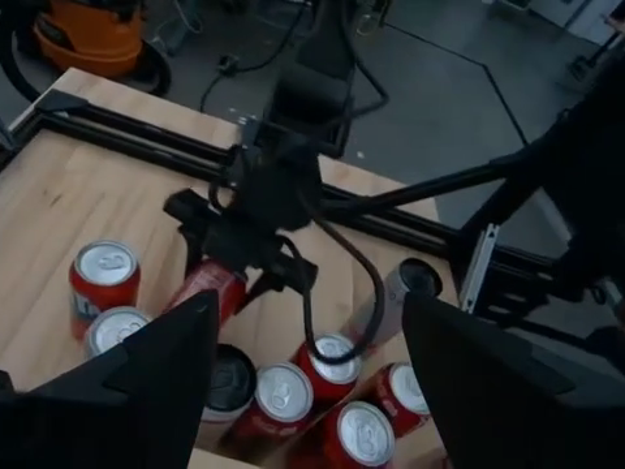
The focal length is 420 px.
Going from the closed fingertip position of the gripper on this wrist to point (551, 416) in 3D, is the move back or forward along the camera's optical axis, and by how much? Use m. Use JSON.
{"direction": "back", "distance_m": 0.049}

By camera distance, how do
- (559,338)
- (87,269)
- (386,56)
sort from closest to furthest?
1. (87,269)
2. (559,338)
3. (386,56)

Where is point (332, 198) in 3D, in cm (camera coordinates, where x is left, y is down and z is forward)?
(-3.4, -6.3, 75.6)

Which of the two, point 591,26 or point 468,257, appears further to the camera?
point 591,26

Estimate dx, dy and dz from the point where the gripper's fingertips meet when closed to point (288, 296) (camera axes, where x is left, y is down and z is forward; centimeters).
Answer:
(3.5, 6.7, 48.1)

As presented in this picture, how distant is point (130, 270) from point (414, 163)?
248.2 centimetres

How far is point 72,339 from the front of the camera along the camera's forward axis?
43.3 cm

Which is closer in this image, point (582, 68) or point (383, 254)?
point (383, 254)

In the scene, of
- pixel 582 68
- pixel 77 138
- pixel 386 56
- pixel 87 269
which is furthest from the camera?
pixel 582 68

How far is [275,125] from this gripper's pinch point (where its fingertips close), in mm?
285

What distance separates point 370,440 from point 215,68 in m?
2.577

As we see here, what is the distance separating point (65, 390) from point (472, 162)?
10.452 feet

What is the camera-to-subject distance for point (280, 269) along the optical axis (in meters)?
0.426

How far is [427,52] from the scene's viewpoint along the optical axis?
4.233 m

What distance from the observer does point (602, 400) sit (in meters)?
0.059

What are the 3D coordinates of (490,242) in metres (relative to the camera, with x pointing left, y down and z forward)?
(-0.292, 0.014, 0.724)

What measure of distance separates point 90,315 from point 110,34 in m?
1.945

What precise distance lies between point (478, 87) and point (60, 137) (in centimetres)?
415.1

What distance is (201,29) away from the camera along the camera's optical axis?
2.827 metres

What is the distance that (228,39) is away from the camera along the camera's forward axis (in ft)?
9.420

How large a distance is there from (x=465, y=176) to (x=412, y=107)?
275.7 cm

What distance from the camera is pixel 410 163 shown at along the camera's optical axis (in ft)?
8.763

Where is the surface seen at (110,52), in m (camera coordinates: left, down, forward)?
(0.969, -0.870, 1.935)

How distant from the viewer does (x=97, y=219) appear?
549 mm

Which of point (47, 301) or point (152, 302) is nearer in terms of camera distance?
point (47, 301)

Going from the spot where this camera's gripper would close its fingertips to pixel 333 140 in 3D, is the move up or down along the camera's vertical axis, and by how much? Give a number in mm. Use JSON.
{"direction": "up", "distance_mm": 105}

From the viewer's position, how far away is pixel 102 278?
367mm
